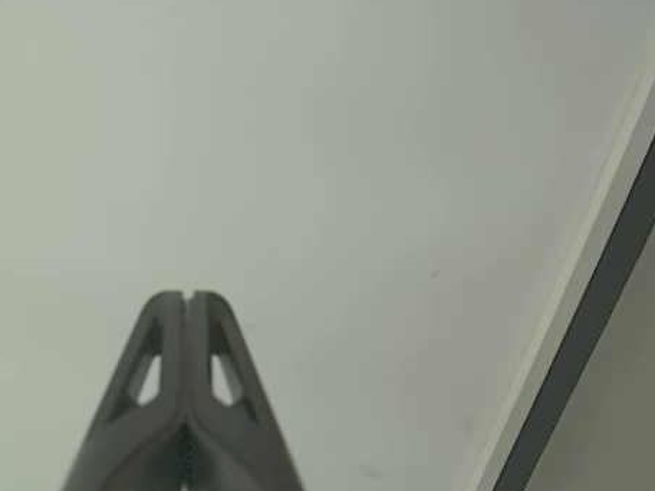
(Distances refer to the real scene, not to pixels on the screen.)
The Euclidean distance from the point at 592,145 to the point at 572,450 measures 0.34 m.
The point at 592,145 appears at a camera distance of 0.67 m.
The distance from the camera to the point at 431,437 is 0.82 m.
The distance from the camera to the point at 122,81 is 0.54 m.
